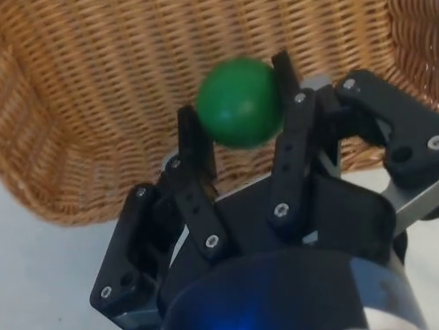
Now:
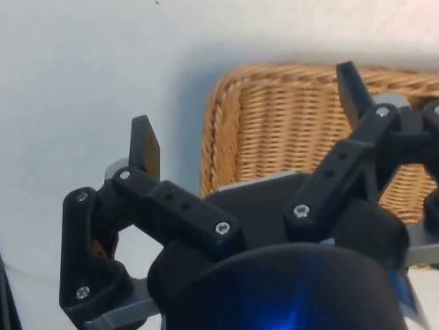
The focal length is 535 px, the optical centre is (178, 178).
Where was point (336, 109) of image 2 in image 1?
[111, 0]
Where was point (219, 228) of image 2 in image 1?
moved
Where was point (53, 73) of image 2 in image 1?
out of view
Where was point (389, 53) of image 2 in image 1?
out of view
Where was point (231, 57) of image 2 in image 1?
out of view
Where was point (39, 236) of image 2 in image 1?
out of view
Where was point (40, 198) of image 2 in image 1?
out of view
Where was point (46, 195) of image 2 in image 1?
out of view
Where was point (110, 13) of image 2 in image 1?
out of view
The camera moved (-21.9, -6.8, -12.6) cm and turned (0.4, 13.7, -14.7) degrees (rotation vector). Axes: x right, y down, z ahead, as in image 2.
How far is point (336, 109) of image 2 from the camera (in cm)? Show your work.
Match in image 1: (111, 0)
Lens distortion: small
Corrected for the turn = (111, 0) rotated by (-0.4, -13.7, 14.7) degrees = (27, -33)
Disparity in x = 27 - 336 = -309 px
Pixels from centre = 27 - 178 = -151 px
Depth = (focal length * move right - pixels from centre * move ahead) / disparity = (535 * (-21.9) - (-151) * (-12.6)) / (-309) = (-11716.5 - 1902.6) / (-309) = -13619.1 / (-309) = 44.1 cm
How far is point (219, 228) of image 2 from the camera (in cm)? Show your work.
Match in image 1: it moved, so can't triangulate
Depth ≈ 13.9 cm
